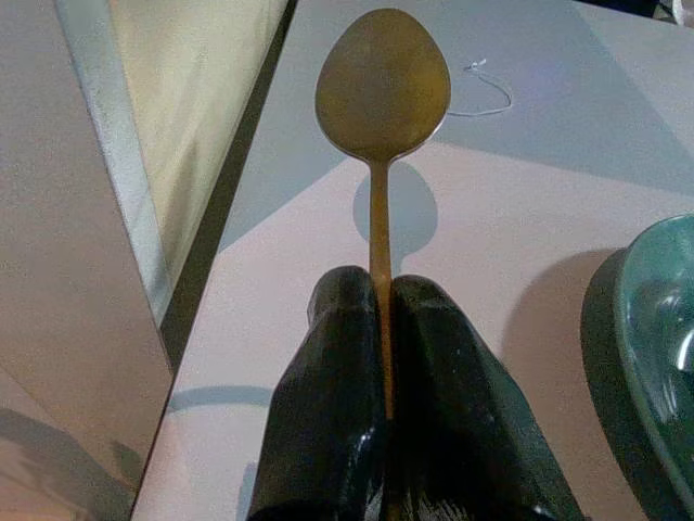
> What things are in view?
spoon, green bowl, thin white string, pale table
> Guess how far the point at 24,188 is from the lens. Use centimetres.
11.9 cm
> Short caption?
Black gripper holding a brass-colored spoon
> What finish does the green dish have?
smooth and glossy
